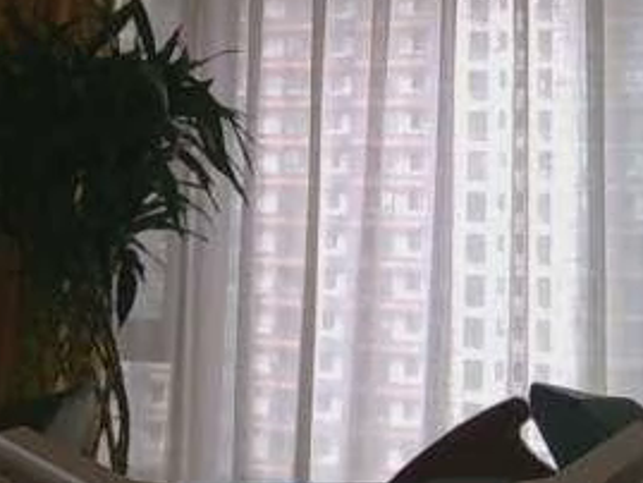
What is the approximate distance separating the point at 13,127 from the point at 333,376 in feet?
3.765

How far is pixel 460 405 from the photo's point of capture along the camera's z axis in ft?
8.398

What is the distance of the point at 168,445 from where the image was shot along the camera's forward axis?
2.670m

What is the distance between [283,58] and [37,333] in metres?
1.137

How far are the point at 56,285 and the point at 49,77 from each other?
0.445 m

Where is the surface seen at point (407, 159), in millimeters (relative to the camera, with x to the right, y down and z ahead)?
(237, -232, 2641)

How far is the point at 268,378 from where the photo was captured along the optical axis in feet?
8.663

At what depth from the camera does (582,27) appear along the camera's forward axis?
261.2cm

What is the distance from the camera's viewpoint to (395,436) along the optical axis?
2581 mm

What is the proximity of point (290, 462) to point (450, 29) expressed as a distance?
128.3 centimetres

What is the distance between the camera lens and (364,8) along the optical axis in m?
2.697

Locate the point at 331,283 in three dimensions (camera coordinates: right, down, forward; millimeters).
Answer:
(24, 113, 2639)

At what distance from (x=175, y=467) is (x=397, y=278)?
0.809 metres

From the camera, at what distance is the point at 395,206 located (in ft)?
8.638

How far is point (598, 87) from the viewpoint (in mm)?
2593

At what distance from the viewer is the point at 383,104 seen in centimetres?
266.4

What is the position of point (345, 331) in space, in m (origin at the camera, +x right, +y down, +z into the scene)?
(0.063, 0.244, 2.622)

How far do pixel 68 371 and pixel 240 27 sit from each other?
1.220 meters
